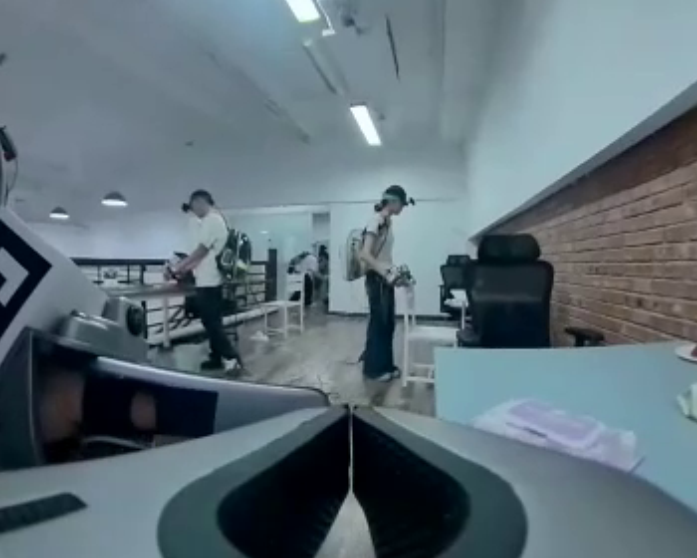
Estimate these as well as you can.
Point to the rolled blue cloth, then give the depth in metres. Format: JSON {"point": null, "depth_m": null}
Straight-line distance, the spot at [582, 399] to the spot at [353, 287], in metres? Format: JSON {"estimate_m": 4.42}
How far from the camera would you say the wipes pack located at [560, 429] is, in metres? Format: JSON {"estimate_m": 0.24}
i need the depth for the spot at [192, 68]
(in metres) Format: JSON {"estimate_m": 2.76}
